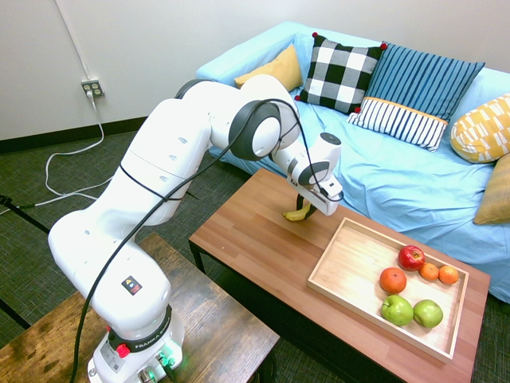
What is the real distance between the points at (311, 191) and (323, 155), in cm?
18.9
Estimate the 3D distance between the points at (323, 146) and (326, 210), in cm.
23.8
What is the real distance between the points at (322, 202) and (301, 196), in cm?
9.9
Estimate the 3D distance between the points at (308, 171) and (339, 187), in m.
0.179
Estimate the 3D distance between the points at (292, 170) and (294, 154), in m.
0.046
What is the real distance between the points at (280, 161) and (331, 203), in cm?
22.0
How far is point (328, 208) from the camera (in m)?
1.031
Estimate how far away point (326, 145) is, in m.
0.906
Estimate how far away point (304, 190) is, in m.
1.091
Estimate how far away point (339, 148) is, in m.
0.923
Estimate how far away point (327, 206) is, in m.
1.032
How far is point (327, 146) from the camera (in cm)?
90.6
